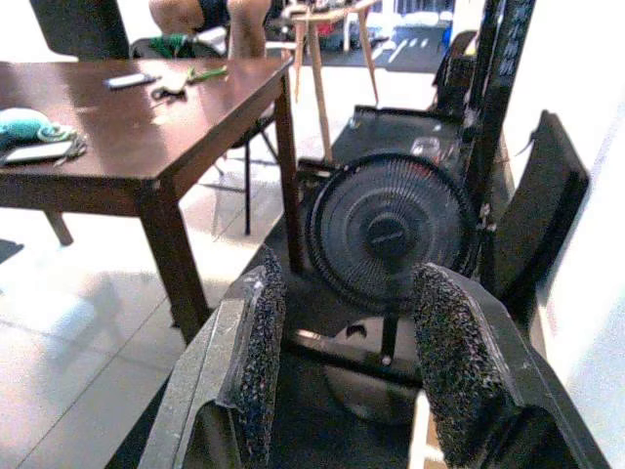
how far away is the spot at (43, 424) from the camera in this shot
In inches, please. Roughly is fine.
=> Somewhere near 37 inches.
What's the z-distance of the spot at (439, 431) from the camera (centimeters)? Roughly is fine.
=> 9 centimeters or so.
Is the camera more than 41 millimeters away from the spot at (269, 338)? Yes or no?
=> Yes
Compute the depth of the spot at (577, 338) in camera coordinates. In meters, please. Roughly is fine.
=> Depth: 0.77 meters.
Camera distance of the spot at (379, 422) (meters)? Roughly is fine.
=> Around 0.87 meters.
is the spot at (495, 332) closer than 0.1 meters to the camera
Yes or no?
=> Yes
